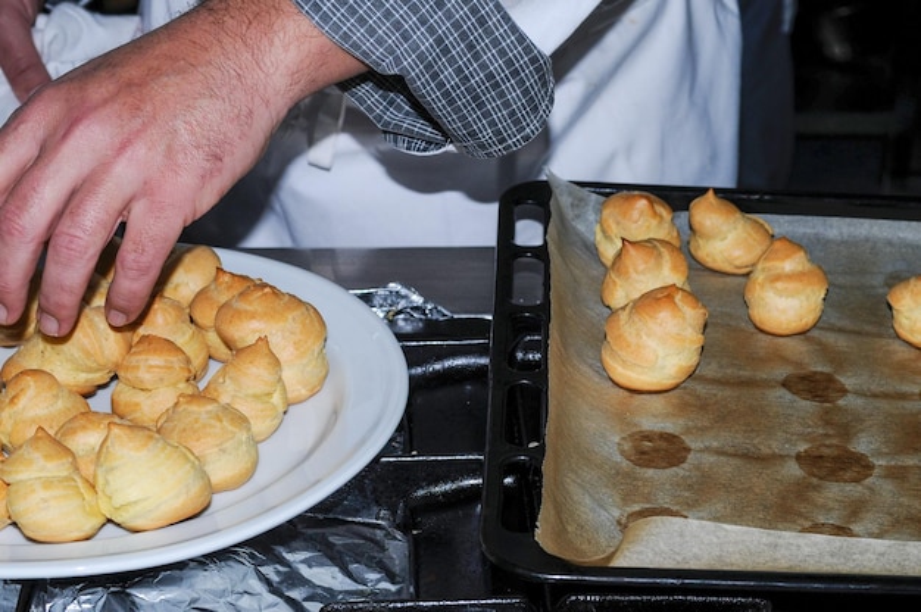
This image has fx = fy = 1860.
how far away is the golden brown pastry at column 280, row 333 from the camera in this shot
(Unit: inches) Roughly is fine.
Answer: 31
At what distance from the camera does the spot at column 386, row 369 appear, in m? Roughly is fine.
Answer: 0.79
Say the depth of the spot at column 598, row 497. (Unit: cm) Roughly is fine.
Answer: 75
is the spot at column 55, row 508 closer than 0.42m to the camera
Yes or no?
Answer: no
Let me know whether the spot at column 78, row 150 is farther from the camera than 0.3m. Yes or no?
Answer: yes
